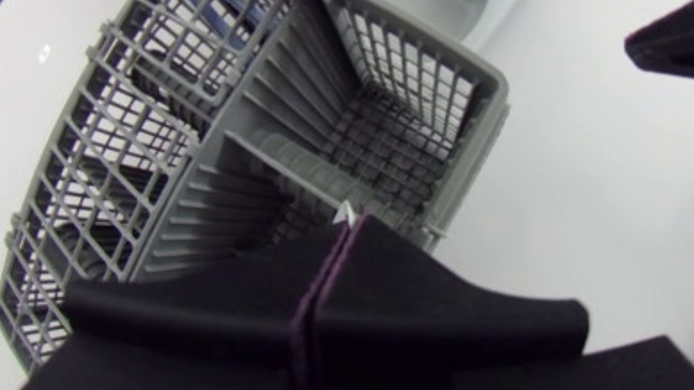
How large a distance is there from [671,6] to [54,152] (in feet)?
1.247

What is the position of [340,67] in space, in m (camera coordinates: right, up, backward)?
(-0.003, 0.059, -0.180)

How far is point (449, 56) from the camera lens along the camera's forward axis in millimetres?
114

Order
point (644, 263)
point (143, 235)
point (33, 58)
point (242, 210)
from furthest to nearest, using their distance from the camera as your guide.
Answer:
point (33, 58)
point (644, 263)
point (242, 210)
point (143, 235)

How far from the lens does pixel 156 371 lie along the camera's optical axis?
0.041m

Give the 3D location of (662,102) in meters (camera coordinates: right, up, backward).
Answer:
(0.203, 0.050, -0.198)

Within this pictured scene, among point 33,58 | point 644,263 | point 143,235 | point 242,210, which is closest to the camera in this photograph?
point 143,235

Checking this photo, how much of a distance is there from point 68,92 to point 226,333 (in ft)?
1.172

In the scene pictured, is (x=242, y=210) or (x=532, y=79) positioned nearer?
(x=242, y=210)

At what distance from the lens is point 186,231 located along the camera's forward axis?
14.5 centimetres

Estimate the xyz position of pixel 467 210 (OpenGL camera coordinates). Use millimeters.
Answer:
(68, -10, -222)

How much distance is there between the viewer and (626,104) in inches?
8.04

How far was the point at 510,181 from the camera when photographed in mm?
218

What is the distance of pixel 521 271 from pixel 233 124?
173 mm

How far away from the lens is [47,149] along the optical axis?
14.1 cm

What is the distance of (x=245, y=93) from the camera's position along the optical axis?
0.129m

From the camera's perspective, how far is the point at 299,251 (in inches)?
3.12

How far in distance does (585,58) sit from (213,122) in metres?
0.219

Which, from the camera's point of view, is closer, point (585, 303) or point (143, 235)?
point (143, 235)

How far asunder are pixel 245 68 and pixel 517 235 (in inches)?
6.73

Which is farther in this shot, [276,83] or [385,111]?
[385,111]

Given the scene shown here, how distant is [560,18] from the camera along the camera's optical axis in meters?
0.215

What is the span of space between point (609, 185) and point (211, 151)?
0.214 meters
